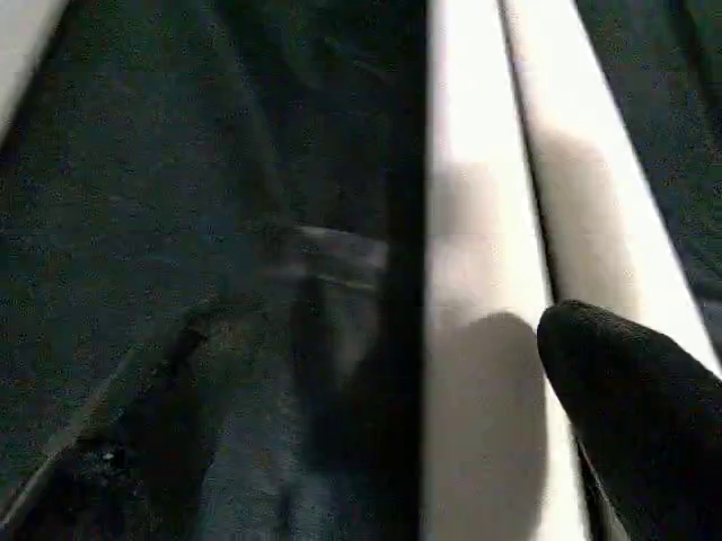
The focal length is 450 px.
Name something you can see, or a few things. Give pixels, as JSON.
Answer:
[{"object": "leg", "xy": [475, 282]}]

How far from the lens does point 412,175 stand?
0.175 m

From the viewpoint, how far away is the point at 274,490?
0.127m

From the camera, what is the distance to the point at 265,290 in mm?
151

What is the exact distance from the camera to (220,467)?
0.128 meters
